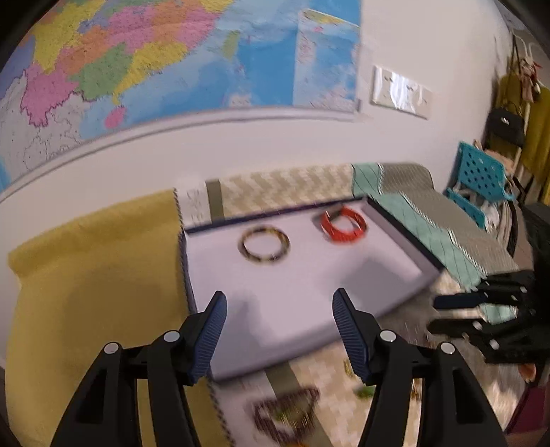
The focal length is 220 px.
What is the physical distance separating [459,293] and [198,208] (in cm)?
36.4

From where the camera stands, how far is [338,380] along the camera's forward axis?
0.147m

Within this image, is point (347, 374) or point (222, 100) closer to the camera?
point (347, 374)

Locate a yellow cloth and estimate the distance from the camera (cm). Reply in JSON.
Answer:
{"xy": [94, 279], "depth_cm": 21.3}

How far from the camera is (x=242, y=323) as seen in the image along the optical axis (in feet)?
0.624

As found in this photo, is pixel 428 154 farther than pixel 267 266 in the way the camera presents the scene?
Yes

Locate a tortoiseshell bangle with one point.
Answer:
(265, 244)

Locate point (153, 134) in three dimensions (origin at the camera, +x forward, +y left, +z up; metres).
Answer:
(0.260, 0.175, 0.132)

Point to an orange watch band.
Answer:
(342, 226)

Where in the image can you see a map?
(171, 59)

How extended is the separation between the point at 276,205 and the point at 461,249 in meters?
0.359

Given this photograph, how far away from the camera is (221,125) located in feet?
0.981

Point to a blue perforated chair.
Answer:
[479, 180]

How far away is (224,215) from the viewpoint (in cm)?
35.1

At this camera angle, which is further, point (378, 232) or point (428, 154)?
point (428, 154)

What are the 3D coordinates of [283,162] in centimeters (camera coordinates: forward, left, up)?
(37.6, -1.5, 10.9)

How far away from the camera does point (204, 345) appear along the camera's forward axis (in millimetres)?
75

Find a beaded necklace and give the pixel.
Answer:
[284,413]

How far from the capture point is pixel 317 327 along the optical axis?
7.46 inches

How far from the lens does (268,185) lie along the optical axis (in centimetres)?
36.2

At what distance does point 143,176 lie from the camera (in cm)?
28.6

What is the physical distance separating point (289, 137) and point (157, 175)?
0.226 metres

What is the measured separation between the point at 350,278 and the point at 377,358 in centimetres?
18.4
